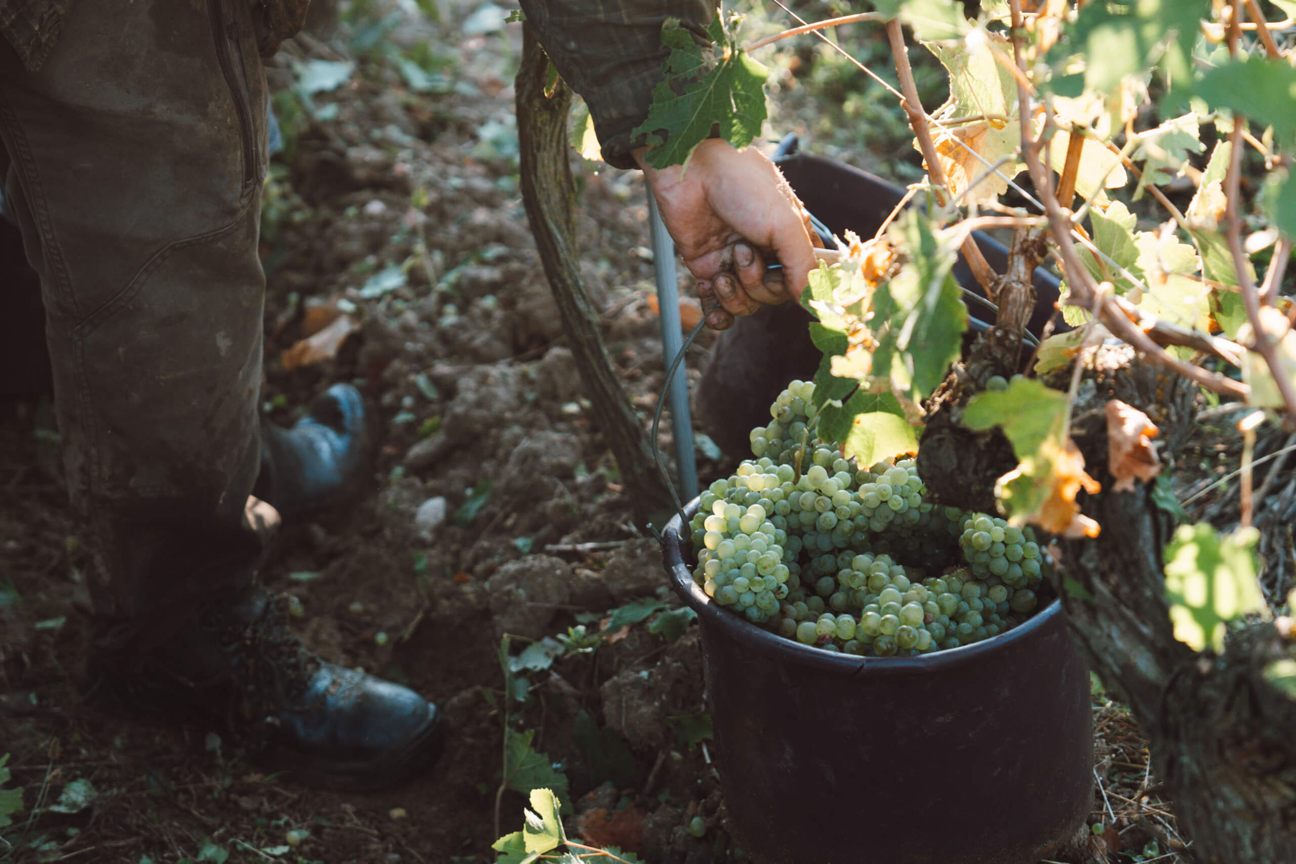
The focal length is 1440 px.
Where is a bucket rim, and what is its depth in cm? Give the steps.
Position in the image: (810, 652)
Edge pixels: (674, 590), (1051, 624)
Apparent span = sqrt((1051 - 674)**2 + (624 - 590)**2) = 379 px
Real span ~ 26.2 cm
Depth = focal length * real span / apparent span = 1440 * 26.2 / 379 = 99.5 cm
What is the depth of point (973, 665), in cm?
100.3
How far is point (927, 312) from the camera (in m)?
0.814
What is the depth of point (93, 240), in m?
1.170
